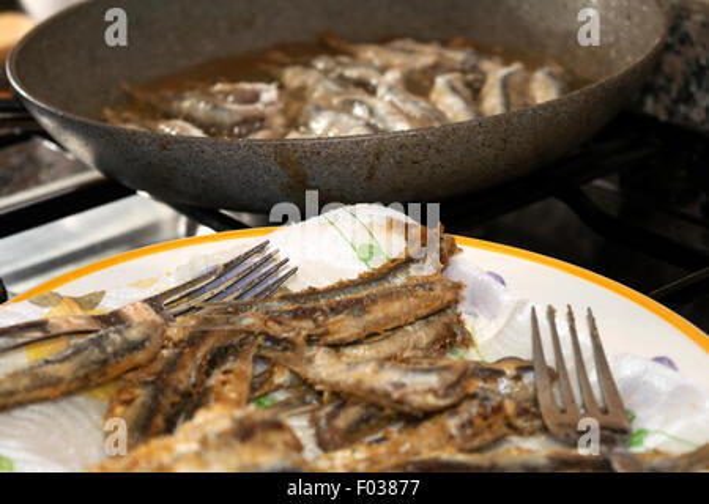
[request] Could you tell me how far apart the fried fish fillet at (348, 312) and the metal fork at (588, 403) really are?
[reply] About 3.7 inches
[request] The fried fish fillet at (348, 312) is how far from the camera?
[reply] About 17.9 inches
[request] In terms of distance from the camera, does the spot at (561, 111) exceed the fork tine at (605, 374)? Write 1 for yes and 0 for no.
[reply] 1
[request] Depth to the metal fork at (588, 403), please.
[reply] About 16.4 inches
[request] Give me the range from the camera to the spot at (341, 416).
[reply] About 16.4 inches
